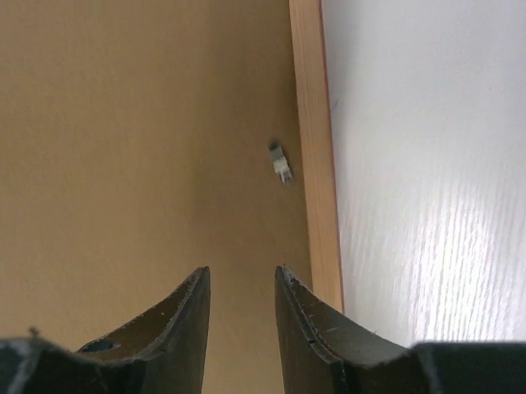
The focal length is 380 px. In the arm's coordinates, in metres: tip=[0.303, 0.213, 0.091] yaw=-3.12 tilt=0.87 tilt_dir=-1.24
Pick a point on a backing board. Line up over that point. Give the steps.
Backing board: at (105, 144)
Where the gripper would land: (281, 258)
Error right in the picture ≈ -0.121 m
Error up in the picture ≈ 0.072 m
Picture right, in the arm's axes = (cos(yaw), sin(yaw)) = (cos(-3.12), sin(-3.12)) = (-1.000, -0.022)
Picture up, in the arm's axes = (-sin(yaw), cos(yaw)) = (0.022, -1.000)
Move = error right × picture right + error up × picture up = -0.121 × (-1.000, -0.022) + 0.072 × (0.022, -1.000) = (0.123, -0.069) m
Goal = tip + move = (0.303, 0.213) + (0.123, -0.069) = (0.426, 0.144) m
Length of the move = √(0.123² + (-0.069)²) = 0.141 m
Lined up to begin with (within 0.02 m)? 0.141 ≥ 0.02, so no
